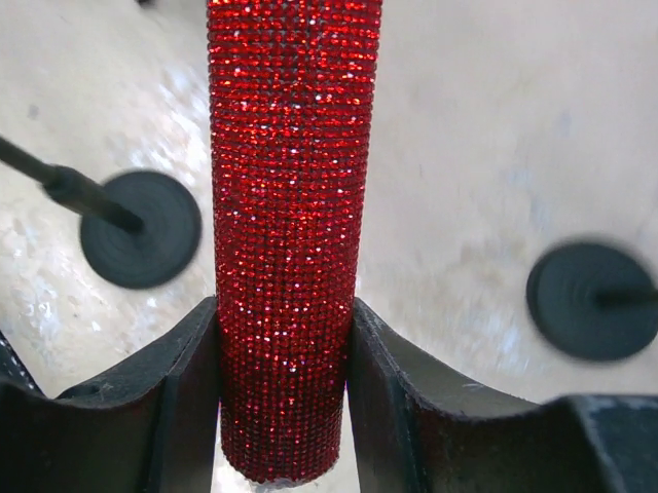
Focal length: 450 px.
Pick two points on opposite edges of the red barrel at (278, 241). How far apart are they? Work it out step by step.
Physical size: about 3.4 cm
Edge pixels: (215, 241), (359, 241)
Apparent size = 359 - 215 = 144 px
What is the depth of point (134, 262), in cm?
39.2
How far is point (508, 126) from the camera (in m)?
0.412
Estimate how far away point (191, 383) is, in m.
0.078
